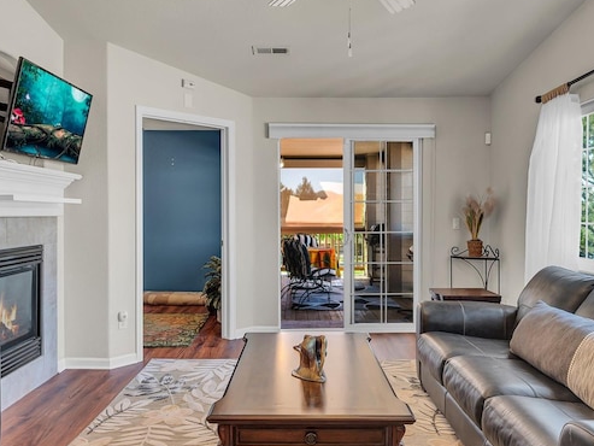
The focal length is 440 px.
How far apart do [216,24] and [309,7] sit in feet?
2.37

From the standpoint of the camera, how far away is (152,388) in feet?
10.4

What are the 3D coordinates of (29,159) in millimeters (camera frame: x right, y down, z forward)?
(-1992, -471, 3229)

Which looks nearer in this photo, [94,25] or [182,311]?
[94,25]

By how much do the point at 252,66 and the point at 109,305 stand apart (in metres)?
2.43

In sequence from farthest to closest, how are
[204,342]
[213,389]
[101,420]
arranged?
[204,342] → [213,389] → [101,420]

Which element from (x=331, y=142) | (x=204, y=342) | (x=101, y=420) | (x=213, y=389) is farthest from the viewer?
(x=331, y=142)

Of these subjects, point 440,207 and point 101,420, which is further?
point 440,207

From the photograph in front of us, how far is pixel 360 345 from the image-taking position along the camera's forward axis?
8.66 ft

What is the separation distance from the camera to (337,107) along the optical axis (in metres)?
4.78

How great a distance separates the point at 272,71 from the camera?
4072 millimetres

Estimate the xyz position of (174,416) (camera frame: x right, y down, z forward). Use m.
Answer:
(-0.76, 1.20, 2.72)

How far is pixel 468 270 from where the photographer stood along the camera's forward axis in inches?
189

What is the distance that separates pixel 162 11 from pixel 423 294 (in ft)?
12.2

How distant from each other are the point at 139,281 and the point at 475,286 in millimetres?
3468

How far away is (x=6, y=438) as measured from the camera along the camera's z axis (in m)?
2.46

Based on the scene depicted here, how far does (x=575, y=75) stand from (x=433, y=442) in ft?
8.98

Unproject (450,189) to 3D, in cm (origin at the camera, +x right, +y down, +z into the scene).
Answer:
(168, -36, 482)

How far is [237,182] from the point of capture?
15.1 feet

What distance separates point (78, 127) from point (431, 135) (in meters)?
3.47

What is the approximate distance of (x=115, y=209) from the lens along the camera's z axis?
3675mm

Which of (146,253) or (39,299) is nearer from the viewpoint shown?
(39,299)

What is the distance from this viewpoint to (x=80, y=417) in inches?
108
